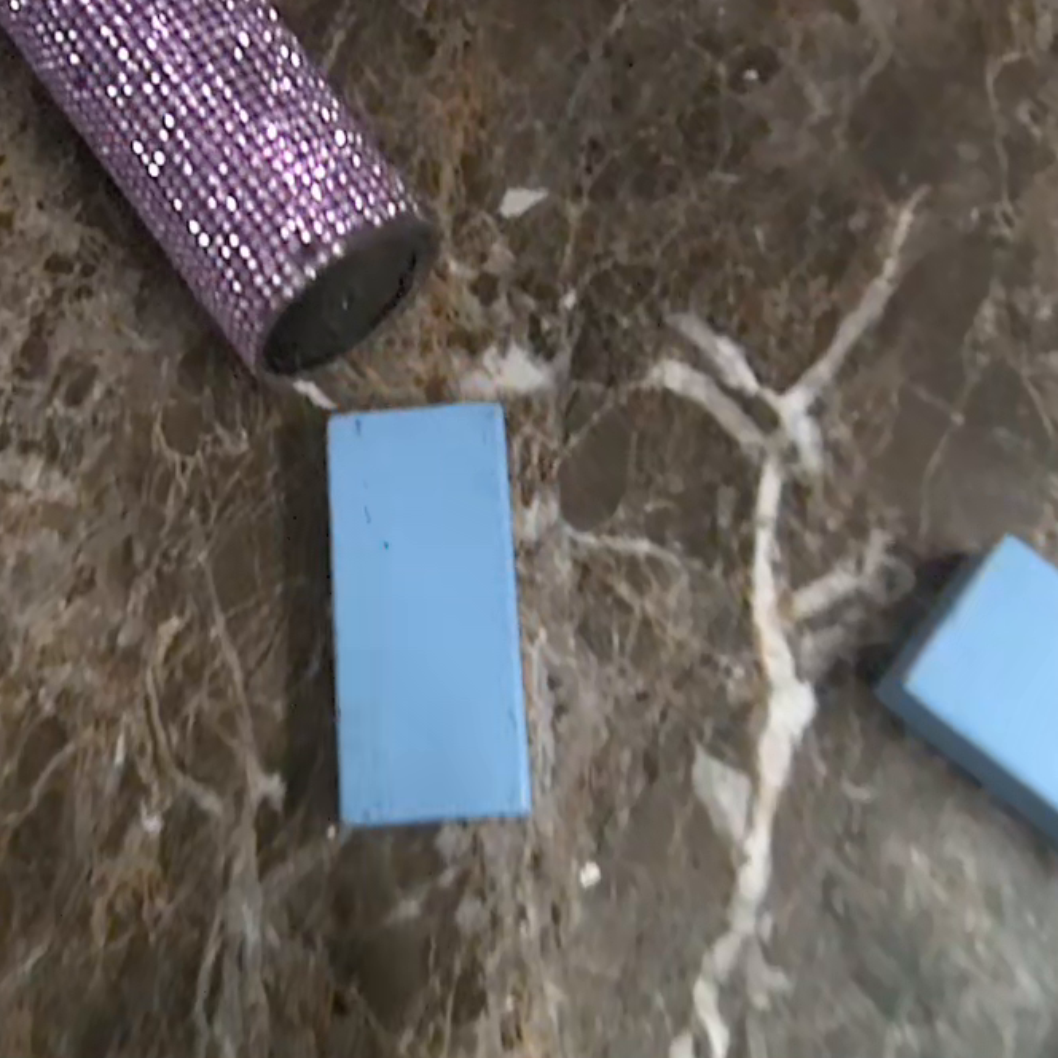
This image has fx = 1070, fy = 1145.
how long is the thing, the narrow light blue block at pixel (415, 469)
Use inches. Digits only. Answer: 2.3
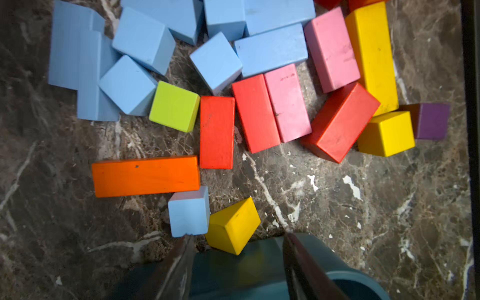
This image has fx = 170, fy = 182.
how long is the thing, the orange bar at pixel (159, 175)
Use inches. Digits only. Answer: 3.6
